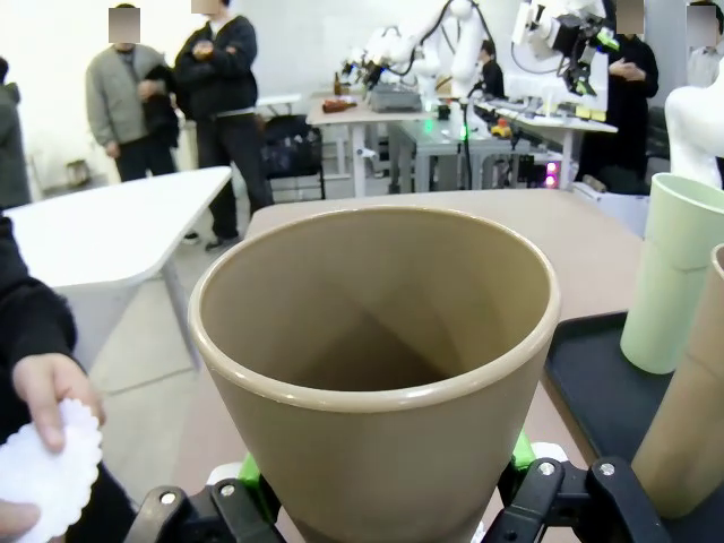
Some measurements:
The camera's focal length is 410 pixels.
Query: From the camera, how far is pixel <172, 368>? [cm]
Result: Its depth is about 153.0 centimeters.
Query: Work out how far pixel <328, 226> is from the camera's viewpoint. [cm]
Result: Depth: 12.0 centimeters.
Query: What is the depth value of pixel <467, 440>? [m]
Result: Roughly 0.068 meters from the viewpoint.
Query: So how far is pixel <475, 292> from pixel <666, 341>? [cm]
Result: About 27.2 centimeters.
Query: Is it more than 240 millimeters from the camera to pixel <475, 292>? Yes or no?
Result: no
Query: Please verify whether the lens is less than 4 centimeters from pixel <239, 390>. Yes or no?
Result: no
